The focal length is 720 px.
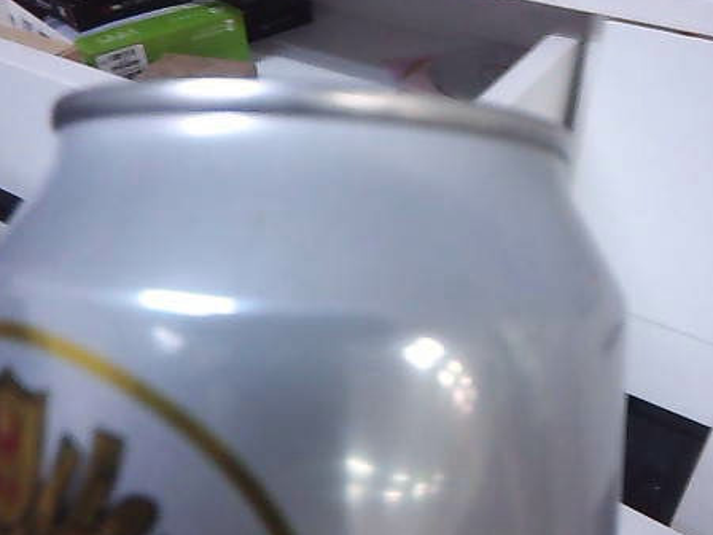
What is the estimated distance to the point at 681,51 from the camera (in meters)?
0.373

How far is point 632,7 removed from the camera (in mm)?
375

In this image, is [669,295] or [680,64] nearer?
[680,64]

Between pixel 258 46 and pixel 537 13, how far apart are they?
220mm

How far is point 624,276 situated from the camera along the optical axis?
46.4cm

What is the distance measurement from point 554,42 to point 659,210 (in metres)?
0.118

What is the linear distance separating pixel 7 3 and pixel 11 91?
0.390 m

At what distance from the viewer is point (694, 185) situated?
1.335 feet

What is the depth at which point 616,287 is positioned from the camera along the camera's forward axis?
0.464m

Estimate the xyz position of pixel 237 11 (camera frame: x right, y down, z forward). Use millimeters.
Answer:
(-93, -201, 572)

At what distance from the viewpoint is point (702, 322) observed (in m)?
0.451

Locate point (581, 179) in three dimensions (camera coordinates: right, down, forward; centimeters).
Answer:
(13.9, -5.5, 44.3)

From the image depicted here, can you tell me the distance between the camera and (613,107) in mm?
408

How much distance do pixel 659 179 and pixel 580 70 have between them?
0.078 metres

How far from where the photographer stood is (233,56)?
578 mm

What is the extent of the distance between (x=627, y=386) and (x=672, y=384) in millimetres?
31

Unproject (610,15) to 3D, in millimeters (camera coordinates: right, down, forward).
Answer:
(135, -134, 382)

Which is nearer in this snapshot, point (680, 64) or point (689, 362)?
point (680, 64)

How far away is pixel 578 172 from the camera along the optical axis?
44.2 cm

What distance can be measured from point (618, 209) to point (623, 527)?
0.726ft

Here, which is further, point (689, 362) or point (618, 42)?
point (689, 362)
